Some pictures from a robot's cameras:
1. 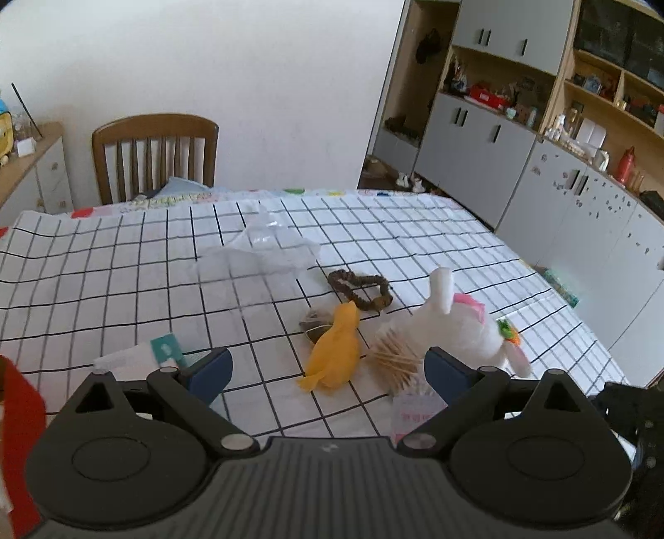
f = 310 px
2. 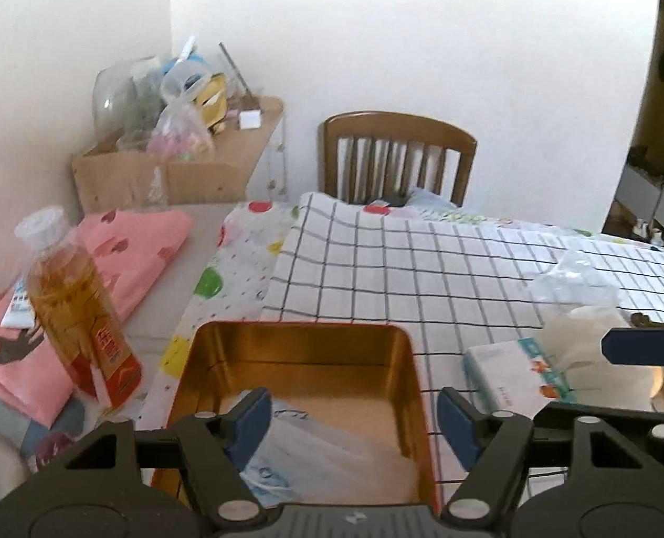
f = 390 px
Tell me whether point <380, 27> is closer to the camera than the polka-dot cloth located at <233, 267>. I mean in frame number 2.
no
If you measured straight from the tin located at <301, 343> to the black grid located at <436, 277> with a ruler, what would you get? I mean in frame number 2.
22.5 cm
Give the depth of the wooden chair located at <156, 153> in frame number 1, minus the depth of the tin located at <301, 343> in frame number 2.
55.8 cm
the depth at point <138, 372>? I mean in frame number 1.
21.5 cm
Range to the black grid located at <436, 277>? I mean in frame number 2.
49.3 cm
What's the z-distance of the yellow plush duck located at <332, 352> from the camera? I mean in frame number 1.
26.1 cm
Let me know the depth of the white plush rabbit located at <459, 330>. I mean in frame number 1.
24.5 cm
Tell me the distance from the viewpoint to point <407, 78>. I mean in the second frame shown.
109.8 cm
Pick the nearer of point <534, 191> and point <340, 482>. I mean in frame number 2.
point <340, 482>
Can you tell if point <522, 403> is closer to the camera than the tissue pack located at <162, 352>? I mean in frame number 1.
yes
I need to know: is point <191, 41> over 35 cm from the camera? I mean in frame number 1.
yes
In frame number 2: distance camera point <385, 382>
35.3 cm
